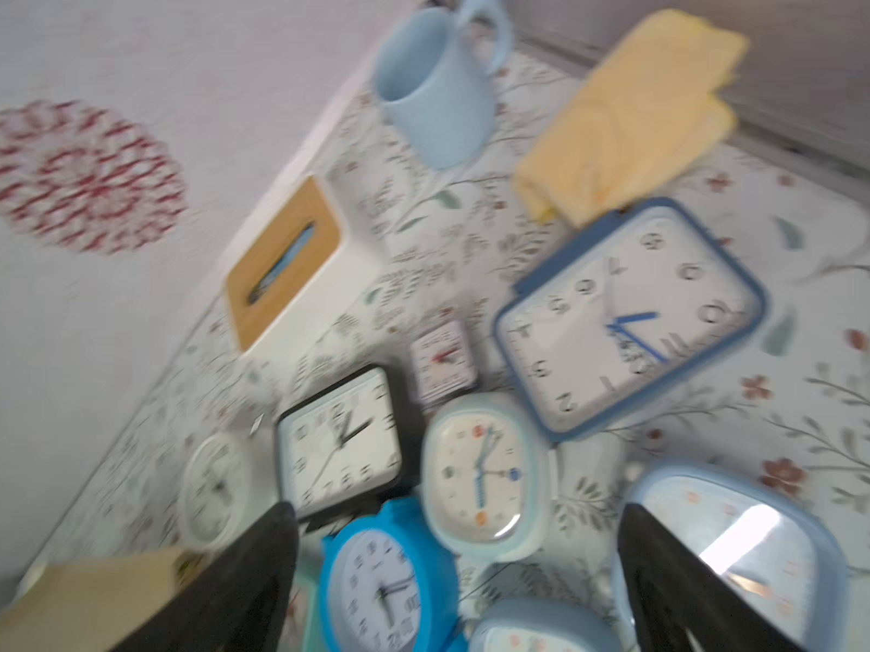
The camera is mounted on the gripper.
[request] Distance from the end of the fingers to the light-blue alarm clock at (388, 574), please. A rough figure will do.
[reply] It's 24 centimetres.
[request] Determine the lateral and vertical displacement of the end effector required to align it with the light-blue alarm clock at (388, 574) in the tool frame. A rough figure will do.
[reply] You'd move 6 centimetres left and 20 centimetres down.
